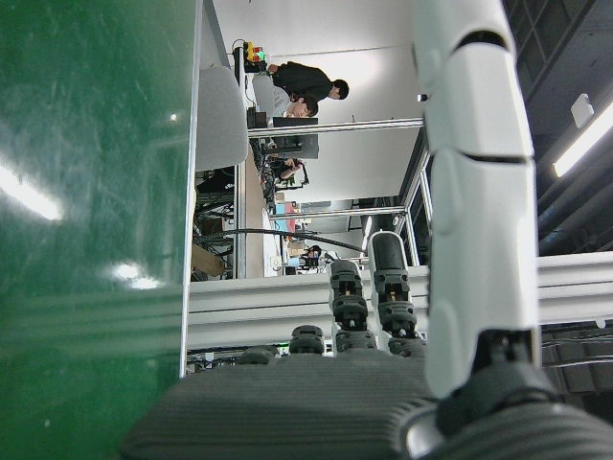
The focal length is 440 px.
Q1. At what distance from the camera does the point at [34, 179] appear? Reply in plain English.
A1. Estimated at 15cm.

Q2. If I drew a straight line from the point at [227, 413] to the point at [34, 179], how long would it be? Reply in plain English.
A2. My estimate is 11cm.

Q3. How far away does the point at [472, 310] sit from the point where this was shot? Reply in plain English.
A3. I'd say 7cm.

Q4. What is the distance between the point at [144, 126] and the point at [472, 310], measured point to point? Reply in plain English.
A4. Around 24cm, point to point.

